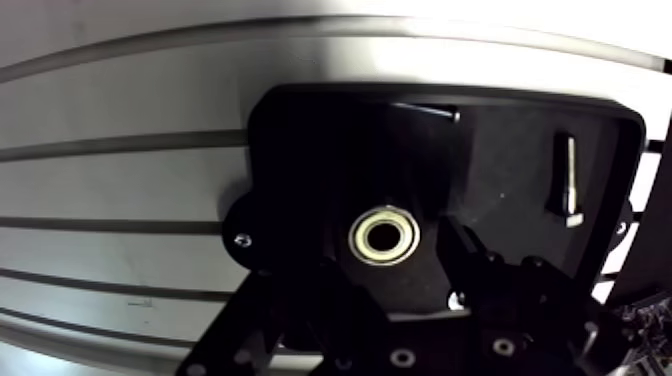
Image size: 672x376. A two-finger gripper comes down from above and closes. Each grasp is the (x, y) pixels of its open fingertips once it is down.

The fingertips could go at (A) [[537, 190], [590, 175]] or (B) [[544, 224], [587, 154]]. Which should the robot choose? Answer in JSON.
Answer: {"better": "A", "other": "slips"}

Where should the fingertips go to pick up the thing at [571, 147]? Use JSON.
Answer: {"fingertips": [[540, 183], [588, 176]]}

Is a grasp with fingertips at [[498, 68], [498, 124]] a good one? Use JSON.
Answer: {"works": true}

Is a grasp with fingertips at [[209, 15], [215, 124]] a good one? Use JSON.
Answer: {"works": false, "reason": "misses"}

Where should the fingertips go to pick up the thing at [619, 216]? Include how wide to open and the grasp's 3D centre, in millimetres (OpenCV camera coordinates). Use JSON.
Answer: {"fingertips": [[487, 125], [498, 66]], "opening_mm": 28, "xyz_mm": [77, -43, 156]}

